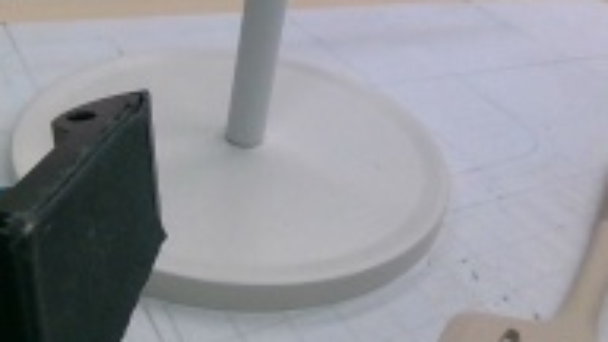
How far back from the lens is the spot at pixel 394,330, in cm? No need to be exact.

Around 27 centimetres.

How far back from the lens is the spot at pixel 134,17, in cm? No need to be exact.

Around 48 centimetres.

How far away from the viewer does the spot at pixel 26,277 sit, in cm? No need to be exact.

Around 7 centimetres.

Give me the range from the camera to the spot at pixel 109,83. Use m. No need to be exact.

Around 0.37 metres.

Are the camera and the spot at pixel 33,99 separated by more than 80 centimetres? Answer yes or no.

No.

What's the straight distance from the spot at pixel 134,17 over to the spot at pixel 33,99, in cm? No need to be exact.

Around 15 centimetres.

